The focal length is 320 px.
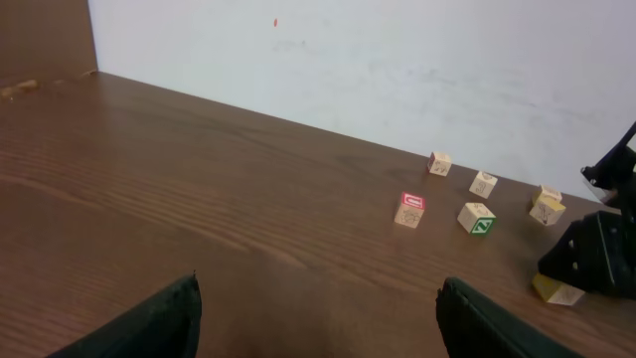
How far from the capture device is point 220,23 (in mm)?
561

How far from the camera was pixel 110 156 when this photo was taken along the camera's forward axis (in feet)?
1.377

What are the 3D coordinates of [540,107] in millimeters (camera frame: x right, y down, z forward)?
(364, -119, 531)

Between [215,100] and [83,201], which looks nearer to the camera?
[83,201]

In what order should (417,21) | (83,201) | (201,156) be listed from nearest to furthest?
(83,201) < (201,156) < (417,21)

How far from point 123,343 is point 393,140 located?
584 millimetres

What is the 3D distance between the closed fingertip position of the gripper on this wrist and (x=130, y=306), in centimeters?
23.1

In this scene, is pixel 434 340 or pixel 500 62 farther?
pixel 500 62

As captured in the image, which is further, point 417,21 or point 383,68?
point 383,68

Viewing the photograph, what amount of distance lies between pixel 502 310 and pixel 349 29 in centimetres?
53.3

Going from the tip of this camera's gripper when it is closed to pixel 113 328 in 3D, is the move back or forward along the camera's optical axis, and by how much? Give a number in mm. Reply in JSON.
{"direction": "back", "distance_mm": 33}

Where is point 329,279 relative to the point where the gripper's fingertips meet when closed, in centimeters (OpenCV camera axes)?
(0.9, 6.6, 22.4)

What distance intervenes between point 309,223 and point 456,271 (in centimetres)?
17.7

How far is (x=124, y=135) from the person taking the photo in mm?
471

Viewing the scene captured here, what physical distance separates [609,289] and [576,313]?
0.100m

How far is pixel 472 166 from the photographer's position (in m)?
0.603

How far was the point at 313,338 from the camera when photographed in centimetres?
26.5

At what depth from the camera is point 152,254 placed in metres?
0.303

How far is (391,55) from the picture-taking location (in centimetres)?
53.6

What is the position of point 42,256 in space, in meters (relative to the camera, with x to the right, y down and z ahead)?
(-0.242, 0.067, 0.277)

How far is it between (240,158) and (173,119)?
6.26 inches

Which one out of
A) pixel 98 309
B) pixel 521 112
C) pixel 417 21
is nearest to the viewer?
pixel 98 309

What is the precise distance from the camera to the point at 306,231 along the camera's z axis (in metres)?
0.374

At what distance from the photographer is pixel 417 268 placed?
0.358 metres

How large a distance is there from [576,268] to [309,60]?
47.2 centimetres

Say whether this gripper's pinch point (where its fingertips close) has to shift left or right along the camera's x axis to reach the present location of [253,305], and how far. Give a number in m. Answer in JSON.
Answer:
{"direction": "left", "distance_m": 0.057}

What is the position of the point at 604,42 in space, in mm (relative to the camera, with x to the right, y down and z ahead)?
(419, -202, 472)
